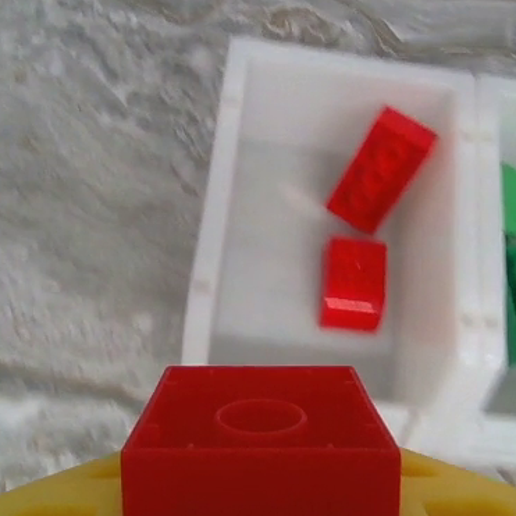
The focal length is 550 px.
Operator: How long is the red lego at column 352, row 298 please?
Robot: approximately 0.048m
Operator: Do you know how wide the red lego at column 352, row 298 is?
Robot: approximately 0.032m
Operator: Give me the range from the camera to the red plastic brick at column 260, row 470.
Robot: approximately 0.061m
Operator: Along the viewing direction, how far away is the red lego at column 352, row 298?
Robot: approximately 0.285m
